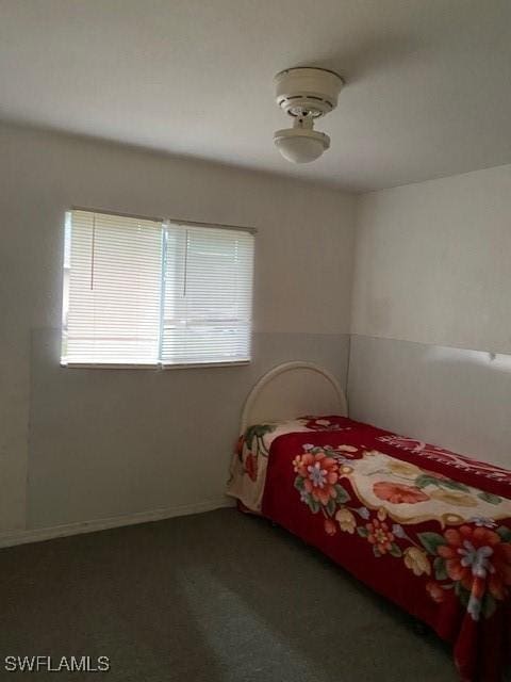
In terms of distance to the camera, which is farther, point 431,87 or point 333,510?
point 333,510

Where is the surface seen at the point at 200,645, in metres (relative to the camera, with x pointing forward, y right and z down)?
(2.22, -0.23, 1.27)

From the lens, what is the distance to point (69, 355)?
3.04 metres

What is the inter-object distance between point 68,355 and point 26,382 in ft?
0.87

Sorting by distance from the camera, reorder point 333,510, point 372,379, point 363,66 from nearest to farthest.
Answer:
point 363,66 → point 333,510 → point 372,379

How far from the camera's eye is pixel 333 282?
3998 mm

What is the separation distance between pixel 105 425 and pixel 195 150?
170 centimetres

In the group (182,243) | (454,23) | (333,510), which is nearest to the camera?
(454,23)

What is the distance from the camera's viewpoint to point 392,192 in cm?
376

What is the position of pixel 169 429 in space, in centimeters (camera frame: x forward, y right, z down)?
(339, -55, 57)

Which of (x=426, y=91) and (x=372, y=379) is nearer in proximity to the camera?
(x=426, y=91)

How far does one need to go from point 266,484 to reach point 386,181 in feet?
7.07

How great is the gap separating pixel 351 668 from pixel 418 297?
2.28 m

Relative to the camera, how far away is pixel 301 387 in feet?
12.7

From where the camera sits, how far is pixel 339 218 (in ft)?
13.0

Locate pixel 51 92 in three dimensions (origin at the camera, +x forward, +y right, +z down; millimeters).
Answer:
(2254, -866, -1056)

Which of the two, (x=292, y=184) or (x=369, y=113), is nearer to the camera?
(x=369, y=113)

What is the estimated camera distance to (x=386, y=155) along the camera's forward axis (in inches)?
116

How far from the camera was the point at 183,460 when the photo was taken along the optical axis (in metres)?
3.46

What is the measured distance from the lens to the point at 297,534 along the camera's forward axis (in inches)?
121

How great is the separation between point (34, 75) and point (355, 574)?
2.67m

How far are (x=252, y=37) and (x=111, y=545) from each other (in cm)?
265

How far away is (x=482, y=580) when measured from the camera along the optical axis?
2.05 meters
